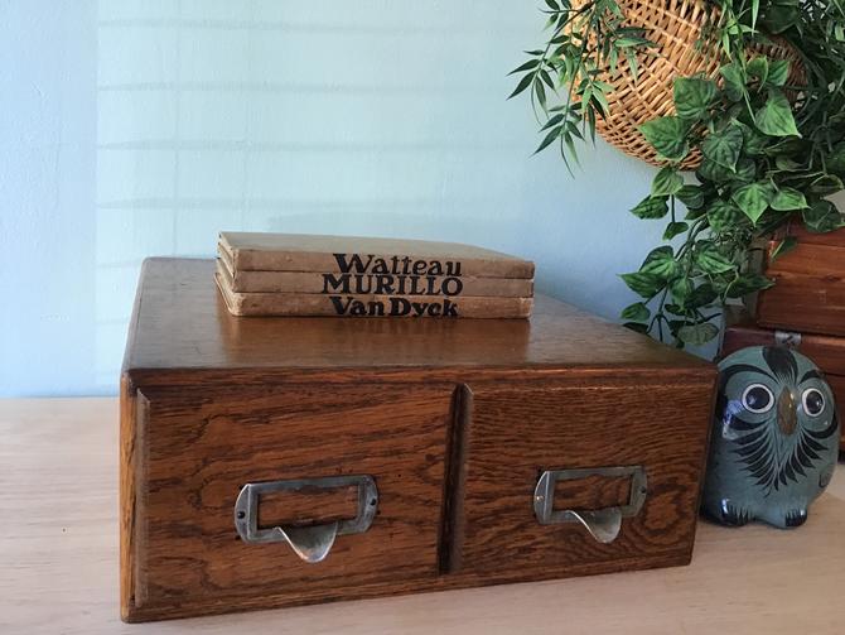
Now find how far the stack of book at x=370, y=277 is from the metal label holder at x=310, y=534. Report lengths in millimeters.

About 182mm.

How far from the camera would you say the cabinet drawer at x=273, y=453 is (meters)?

About 0.626m from the camera.

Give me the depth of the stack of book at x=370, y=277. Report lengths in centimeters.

75.3cm or so.

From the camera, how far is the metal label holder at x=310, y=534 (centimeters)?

It's about 63.9cm away.

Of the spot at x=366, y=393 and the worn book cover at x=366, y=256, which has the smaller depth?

I'd say the spot at x=366, y=393.

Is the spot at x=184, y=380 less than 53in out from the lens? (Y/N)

Y.

